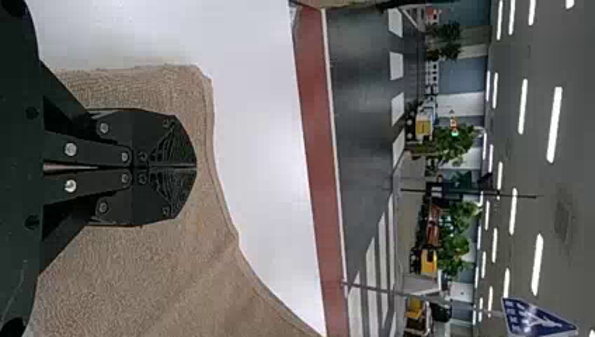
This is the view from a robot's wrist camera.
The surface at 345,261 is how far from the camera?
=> 364 centimeters.
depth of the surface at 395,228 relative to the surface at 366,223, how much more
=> 225 centimeters.
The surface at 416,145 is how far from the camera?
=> 828 centimeters.
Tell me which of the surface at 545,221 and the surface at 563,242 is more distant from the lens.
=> The surface at 545,221.
